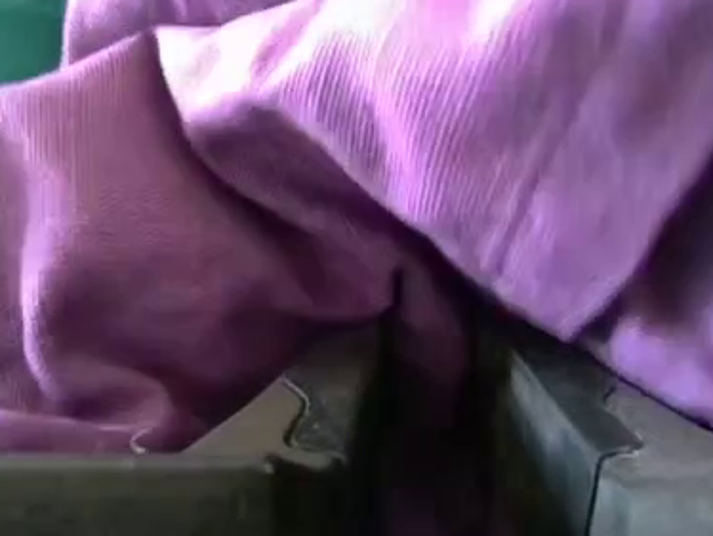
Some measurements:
hand lateral shift for the purple towel near column 527, row 128: right by 0.007 metres
the purple towel near column 527, row 128 range from camera: 0.070 metres
